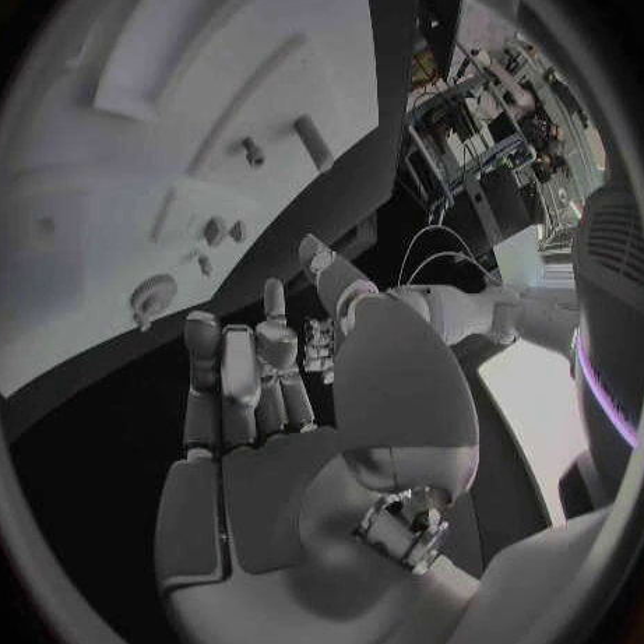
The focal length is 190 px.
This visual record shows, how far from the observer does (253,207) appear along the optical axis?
20.3 cm

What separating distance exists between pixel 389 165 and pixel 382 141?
0.383 feet

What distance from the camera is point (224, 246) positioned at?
231 millimetres

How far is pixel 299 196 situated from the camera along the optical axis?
0.840 ft

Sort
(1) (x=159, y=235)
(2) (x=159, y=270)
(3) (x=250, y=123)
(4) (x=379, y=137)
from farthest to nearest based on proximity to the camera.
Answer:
(4) (x=379, y=137), (2) (x=159, y=270), (1) (x=159, y=235), (3) (x=250, y=123)

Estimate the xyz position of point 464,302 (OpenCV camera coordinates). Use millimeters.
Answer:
(324, -35, 357)

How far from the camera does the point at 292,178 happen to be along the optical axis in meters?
0.20

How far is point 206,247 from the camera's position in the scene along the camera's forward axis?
200mm

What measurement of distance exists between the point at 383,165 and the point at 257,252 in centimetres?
29.3

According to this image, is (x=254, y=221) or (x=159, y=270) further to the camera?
(x=254, y=221)

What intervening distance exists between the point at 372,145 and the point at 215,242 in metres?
0.25

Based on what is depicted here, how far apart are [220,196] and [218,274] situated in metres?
0.17

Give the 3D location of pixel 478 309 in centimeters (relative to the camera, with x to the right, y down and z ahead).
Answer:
(37.4, -2.3, 36.0)

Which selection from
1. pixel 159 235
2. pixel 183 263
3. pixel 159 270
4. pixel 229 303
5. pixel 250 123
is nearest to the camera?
pixel 250 123

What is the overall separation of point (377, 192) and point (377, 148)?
0.22m

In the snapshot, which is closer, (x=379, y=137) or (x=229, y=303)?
(x=379, y=137)

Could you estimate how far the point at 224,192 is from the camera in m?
0.15

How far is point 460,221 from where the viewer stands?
0.87 metres

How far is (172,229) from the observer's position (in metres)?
0.13

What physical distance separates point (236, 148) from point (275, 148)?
0.04 meters

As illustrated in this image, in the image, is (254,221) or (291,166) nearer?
(291,166)

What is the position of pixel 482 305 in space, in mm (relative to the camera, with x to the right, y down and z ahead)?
(394, -32, 363)

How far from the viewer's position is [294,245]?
1.444 ft
